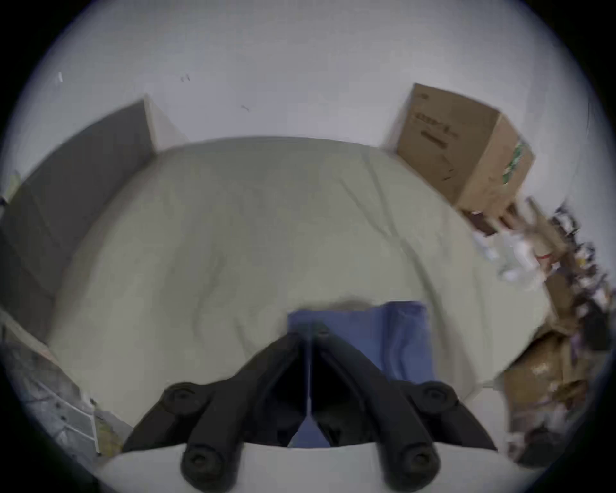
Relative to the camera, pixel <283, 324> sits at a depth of 271 mm.
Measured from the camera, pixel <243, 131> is 845 mm away.
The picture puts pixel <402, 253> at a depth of 402 mm.
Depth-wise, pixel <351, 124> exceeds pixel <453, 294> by 545 mm.
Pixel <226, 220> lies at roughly 422 mm from the camera.
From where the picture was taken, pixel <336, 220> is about 458 mm away.
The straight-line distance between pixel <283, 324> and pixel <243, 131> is 1011 mm.
